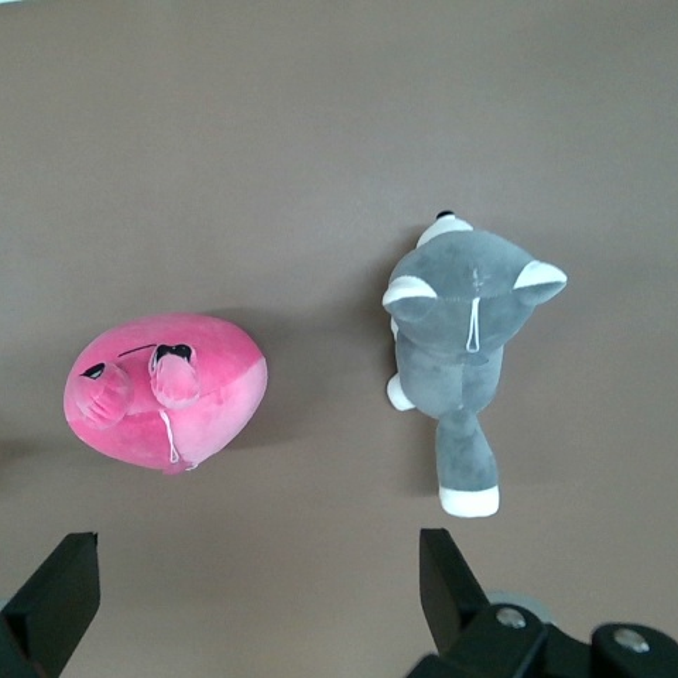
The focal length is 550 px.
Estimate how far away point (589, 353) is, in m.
0.577
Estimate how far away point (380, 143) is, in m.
0.559
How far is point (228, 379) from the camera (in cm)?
47.6
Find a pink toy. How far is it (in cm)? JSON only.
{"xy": [167, 390], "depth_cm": 40.4}
